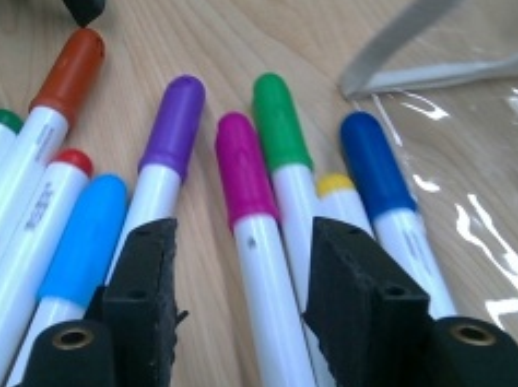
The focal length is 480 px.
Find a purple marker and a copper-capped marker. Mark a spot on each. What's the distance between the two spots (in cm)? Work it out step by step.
Purple marker: at (162, 162), depth ≈ 15.9 cm
Copper-capped marker: at (62, 95), depth ≈ 17.1 cm
Difference across the image ≈ 4.5 cm
Depth difference = 17.1 - 15.9 = 1.2 cm
Straight-line distance = √(difference across the image² + depth difference²) = √(4.5² + 1.2²) = 4.7 cm
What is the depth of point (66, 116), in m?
0.170
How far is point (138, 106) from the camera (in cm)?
19.2
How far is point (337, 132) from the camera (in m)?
0.193
